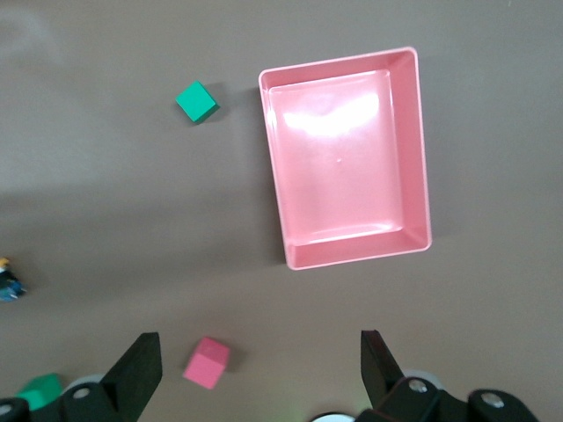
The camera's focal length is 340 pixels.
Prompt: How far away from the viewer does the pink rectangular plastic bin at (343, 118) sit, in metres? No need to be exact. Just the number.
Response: 0.62

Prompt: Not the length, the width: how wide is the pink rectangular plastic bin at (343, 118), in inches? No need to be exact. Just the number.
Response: 10

